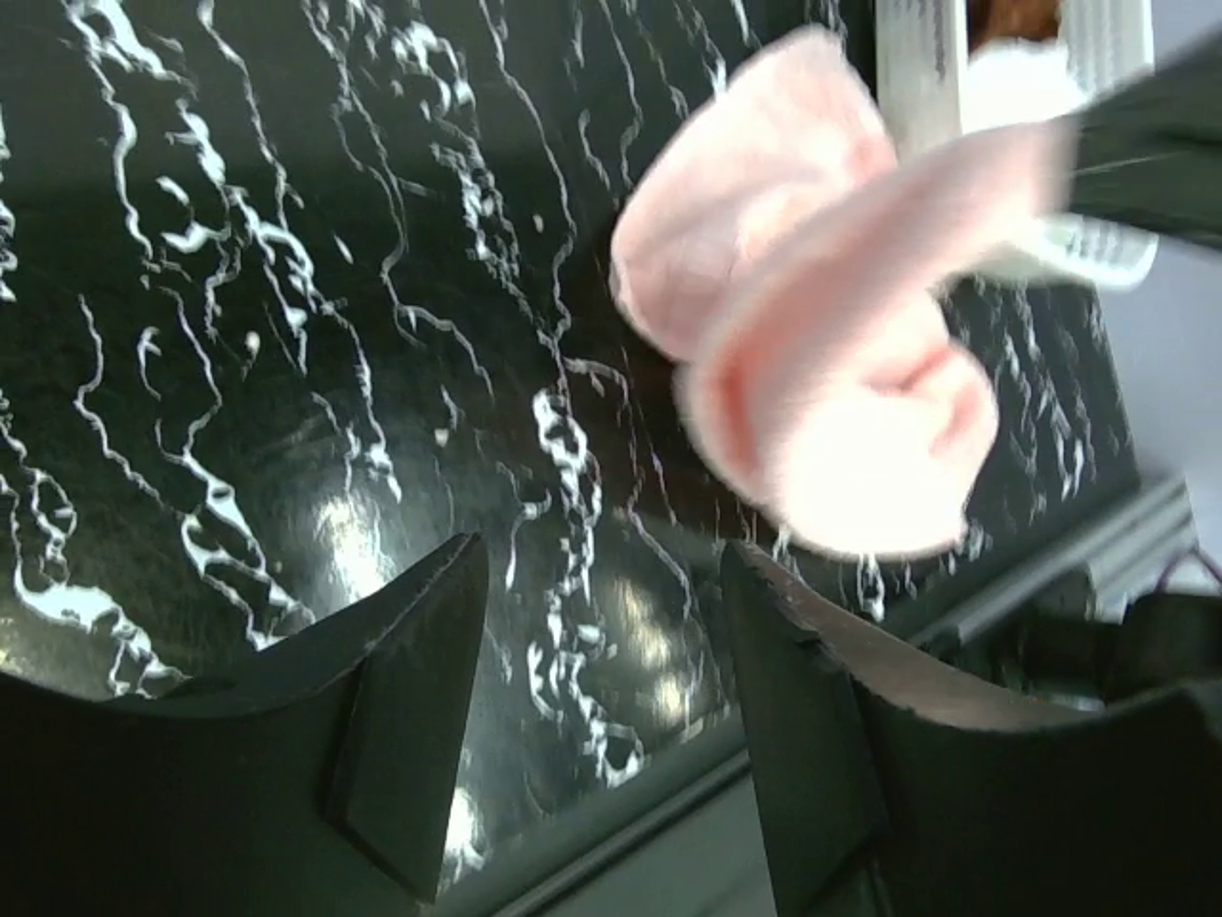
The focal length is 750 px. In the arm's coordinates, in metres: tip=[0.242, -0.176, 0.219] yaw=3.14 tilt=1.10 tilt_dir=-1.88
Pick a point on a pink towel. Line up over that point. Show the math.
Pink towel: pixel (829, 281)
Going straight down, the gripper lands at: (361, 567)
Gap right in the image ≈ 0.105 m
Gap up in the image ≈ 0.093 m
Image right, in the arm's axes = (cos(yaw), sin(yaw)) = (cos(3.14), sin(3.14)) = (-1.000, 0.002)
Image up, in the arm's axes = (-sin(yaw), cos(yaw)) = (-0.002, -1.000)
Move = gap right * image right + gap up * image up = 0.105 * (-1.000, 0.002) + 0.093 * (-0.002, -1.000) = (-0.105, -0.093) m
Target = tip + move = (0.242, -0.176) + (-0.105, -0.093) = (0.137, -0.269) m
Length of the move = sqrt((-0.105)^2 + (-0.093)^2) = 0.140 m
Lined up to begin with (within 0.02 m)? 0.140 >= 0.02, so no
